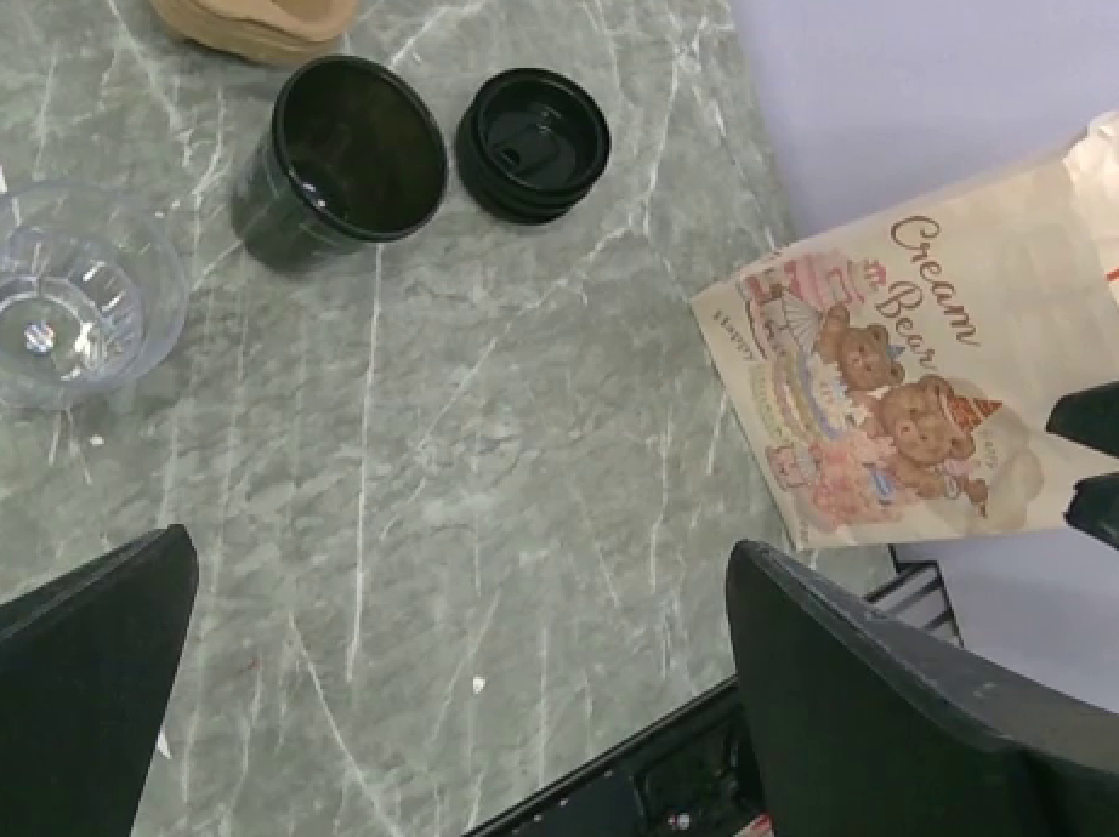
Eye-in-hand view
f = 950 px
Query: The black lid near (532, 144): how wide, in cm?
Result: 9.8 centimetres
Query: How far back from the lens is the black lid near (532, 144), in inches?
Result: 23.5 inches
